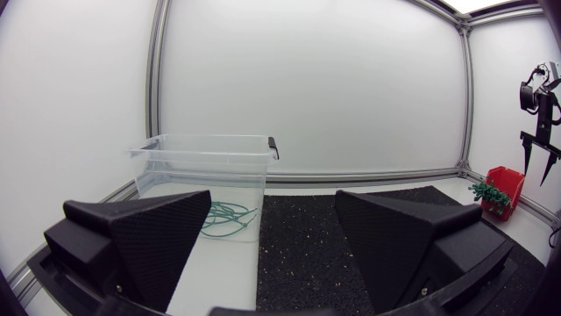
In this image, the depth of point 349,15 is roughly 55 centimeters.
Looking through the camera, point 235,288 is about 22 centimeters away.
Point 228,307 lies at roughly 19 centimeters from the camera.
